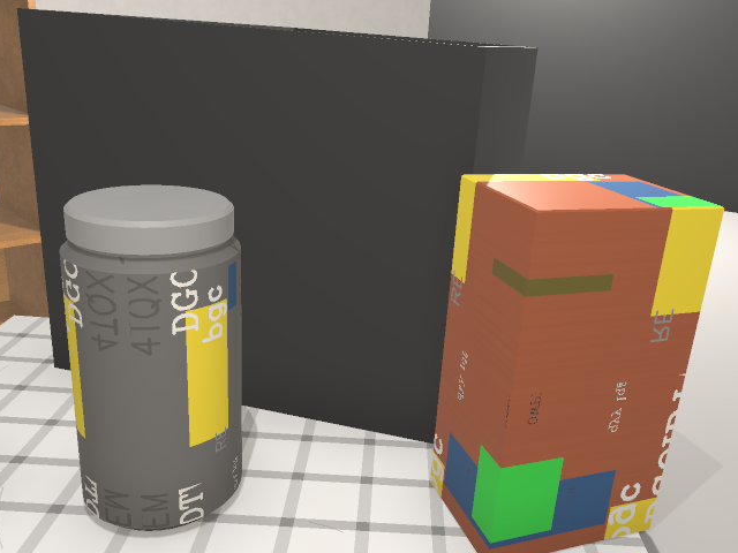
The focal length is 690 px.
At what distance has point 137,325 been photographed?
0.923 ft

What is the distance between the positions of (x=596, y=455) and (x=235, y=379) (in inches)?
6.61

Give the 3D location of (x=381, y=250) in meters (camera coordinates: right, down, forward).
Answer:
(0.007, -0.014, 0.372)

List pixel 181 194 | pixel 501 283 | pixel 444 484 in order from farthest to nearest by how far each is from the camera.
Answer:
pixel 444 484 > pixel 181 194 > pixel 501 283

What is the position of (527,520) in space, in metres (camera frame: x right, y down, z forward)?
(0.071, 0.109, 0.305)

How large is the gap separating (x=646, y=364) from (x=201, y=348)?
0.19 metres

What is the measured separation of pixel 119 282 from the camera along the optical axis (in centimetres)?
27.5

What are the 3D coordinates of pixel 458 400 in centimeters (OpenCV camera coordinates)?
(4.2, 5.9, 32.5)

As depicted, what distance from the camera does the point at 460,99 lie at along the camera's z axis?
1.099 feet

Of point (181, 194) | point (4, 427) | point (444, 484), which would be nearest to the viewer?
point (181, 194)

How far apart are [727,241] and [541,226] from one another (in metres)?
0.75

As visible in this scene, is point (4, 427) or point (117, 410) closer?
point (117, 410)

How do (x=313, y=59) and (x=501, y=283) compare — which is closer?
(x=501, y=283)

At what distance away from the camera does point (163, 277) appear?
10.90 inches

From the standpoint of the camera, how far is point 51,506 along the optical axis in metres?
0.34

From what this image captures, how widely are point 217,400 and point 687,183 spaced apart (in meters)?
0.97

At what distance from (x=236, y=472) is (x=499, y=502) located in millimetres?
129

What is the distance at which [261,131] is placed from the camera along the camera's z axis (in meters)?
0.37

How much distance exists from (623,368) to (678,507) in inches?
4.60

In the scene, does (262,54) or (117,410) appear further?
(262,54)

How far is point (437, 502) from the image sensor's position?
1.145ft

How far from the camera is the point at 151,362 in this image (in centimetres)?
28.7

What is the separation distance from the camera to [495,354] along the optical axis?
0.29 metres
